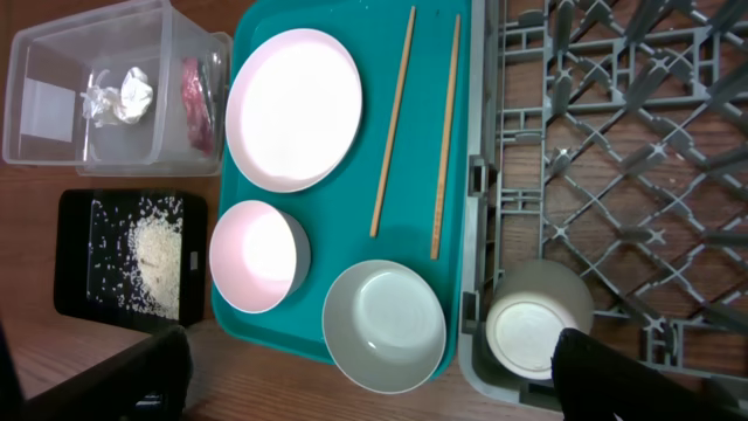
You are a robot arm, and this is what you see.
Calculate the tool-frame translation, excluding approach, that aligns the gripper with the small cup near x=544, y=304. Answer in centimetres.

Right by 10.3 centimetres, then down by 7.5 centimetres.

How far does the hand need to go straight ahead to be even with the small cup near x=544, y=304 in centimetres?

Around 11.1 centimetres.

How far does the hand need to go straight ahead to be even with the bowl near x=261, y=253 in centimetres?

Around 31.6 centimetres.

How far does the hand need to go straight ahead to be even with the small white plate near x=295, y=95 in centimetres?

Around 38.5 centimetres.

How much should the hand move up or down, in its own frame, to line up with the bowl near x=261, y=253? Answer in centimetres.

Down by 16.4 centimetres.

